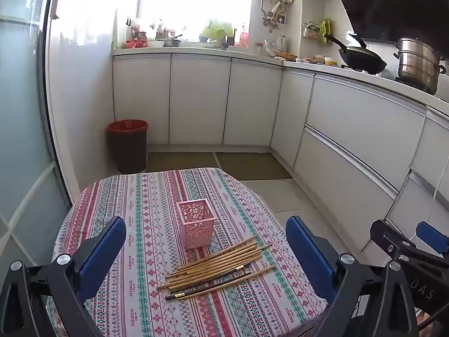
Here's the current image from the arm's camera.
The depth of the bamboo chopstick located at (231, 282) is 0.372 m.
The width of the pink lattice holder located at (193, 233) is 0.076 m.
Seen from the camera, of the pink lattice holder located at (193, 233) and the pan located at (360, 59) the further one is the pan.
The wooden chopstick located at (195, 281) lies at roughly 0.370 m from the camera.
